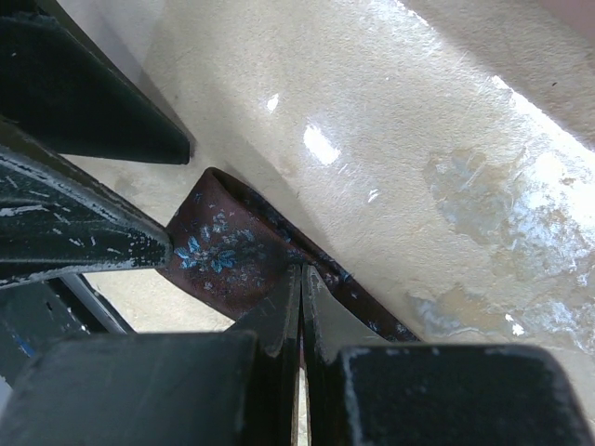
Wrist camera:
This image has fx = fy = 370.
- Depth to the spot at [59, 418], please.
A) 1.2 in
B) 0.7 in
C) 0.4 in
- A
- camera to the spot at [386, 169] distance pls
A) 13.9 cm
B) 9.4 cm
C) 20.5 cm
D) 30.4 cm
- A
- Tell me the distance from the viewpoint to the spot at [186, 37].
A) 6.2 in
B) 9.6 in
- A
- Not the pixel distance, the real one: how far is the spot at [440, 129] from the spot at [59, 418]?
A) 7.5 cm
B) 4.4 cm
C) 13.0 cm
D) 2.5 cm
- C
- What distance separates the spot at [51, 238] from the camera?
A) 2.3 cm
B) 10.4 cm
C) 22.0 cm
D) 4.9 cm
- B
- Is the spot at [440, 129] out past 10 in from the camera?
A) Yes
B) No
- B
